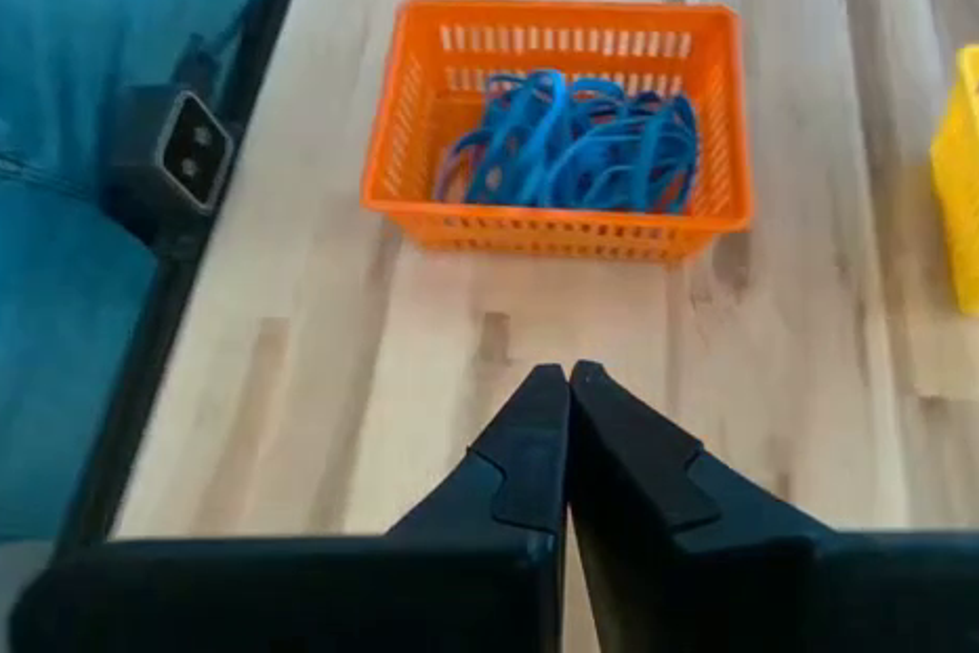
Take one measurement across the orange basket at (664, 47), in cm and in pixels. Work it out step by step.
Physical size ≈ 15.1 cm
Opposite edges: (374, 126), (743, 133)
Apparent size = √((743 - 374)² + (133 - 126)²) = 369 px
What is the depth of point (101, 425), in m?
0.295
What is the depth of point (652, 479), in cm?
6.7
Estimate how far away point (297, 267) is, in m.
0.322
